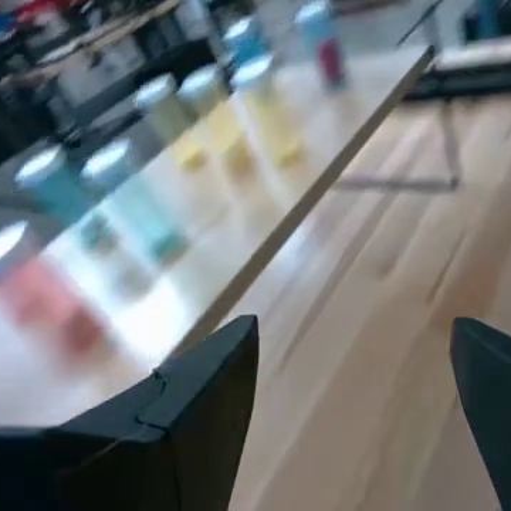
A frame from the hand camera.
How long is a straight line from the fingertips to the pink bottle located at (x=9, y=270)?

17.2cm

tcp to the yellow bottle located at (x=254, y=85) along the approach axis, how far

19.6cm

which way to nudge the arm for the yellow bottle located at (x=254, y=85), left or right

left

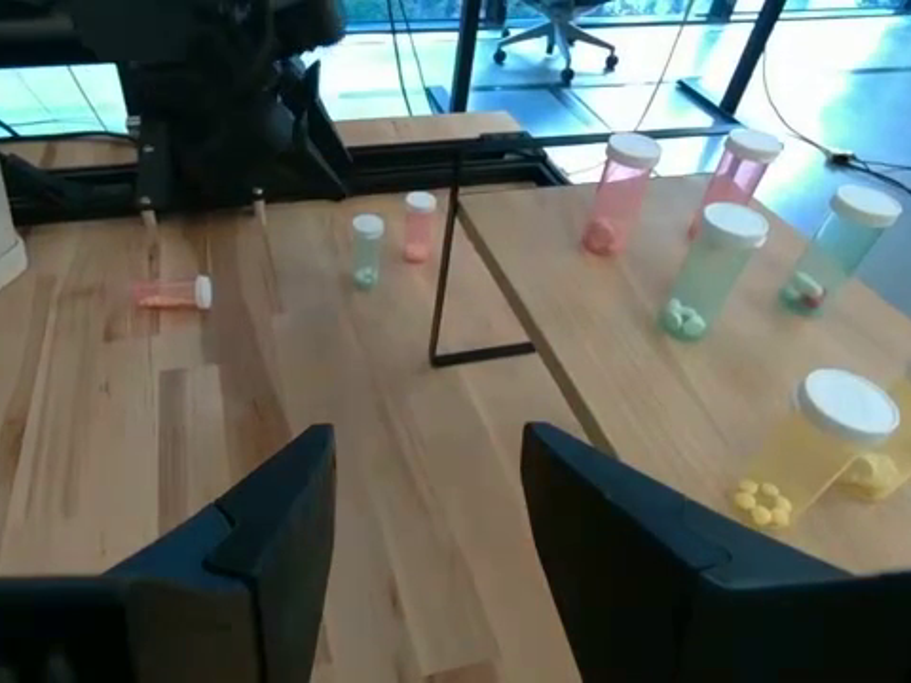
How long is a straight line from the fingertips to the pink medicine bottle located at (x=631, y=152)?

25.2cm

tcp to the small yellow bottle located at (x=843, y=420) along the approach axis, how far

6.6cm

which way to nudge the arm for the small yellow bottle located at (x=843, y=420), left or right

right

